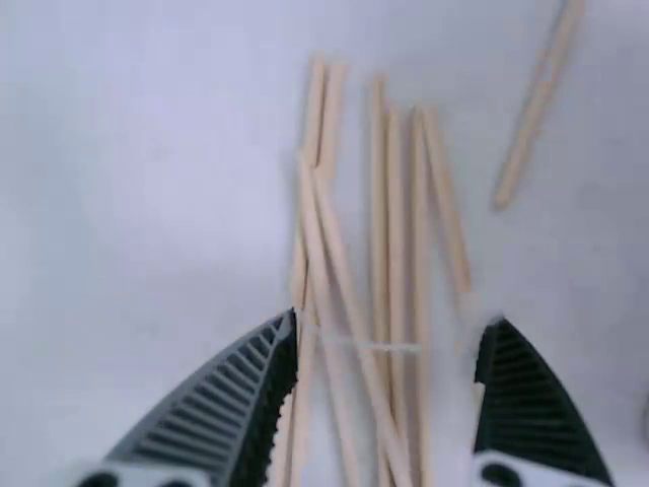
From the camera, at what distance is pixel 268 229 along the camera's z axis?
0.179 metres

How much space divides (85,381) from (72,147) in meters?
0.097

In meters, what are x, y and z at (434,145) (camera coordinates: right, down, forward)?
(0.040, -0.036, 0.166)

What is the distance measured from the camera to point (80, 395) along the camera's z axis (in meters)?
0.193

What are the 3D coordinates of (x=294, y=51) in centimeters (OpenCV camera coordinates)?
(-1.2, -7.3, 17.3)

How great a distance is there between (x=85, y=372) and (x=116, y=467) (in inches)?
5.34

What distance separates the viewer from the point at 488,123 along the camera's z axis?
165 mm

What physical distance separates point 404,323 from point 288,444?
6.7 cm

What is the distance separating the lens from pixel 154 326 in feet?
0.614

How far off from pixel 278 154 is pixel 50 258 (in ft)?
0.348

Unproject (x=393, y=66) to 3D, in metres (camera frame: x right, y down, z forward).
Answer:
(0.025, -0.065, 0.169)

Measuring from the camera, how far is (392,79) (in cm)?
16.9

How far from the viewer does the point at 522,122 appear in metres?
0.164

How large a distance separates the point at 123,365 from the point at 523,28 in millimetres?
200

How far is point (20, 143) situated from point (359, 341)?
0.162 meters

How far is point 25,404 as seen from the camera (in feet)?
0.645

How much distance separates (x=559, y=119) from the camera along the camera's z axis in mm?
162

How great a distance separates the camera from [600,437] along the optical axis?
165 mm
